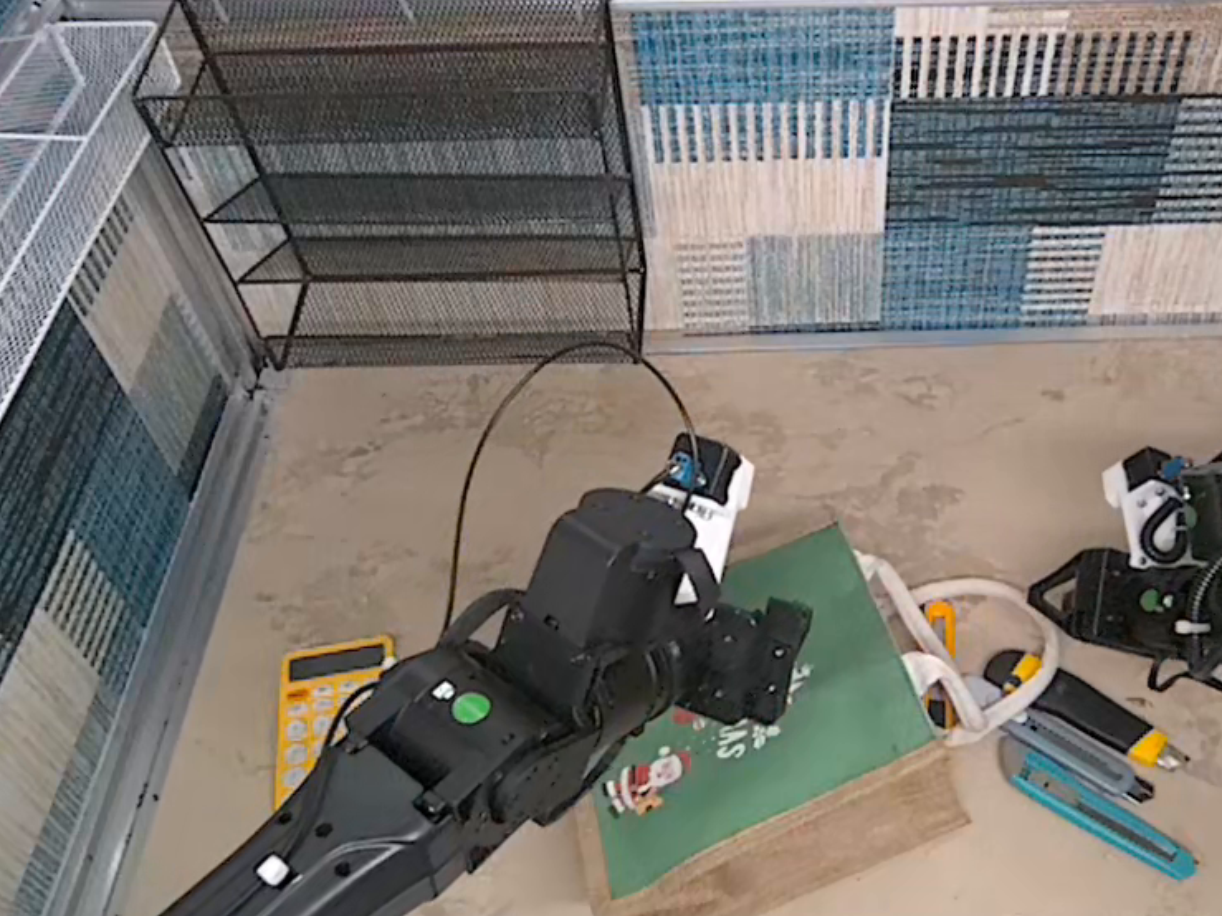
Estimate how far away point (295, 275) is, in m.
1.170
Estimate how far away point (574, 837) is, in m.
0.835
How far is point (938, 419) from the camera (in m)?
1.178
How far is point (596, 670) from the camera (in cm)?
55.5
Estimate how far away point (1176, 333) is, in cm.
125.6
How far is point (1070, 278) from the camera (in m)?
1.230
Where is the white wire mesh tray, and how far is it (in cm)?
(81, 98), 93.7 cm
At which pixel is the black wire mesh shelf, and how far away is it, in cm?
(376, 174), 111.4 cm
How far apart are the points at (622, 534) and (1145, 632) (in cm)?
45.4
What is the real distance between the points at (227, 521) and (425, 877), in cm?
74.3
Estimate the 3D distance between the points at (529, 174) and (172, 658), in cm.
51.6
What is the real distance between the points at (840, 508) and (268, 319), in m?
0.604
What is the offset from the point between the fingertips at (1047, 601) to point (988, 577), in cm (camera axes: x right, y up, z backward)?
-3.6, 1.2, -7.0
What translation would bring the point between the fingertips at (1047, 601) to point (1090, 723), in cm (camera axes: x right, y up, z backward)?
2.8, -9.1, 2.3
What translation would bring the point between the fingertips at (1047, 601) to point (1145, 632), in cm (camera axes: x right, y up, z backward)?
4.6, -1.0, 10.9
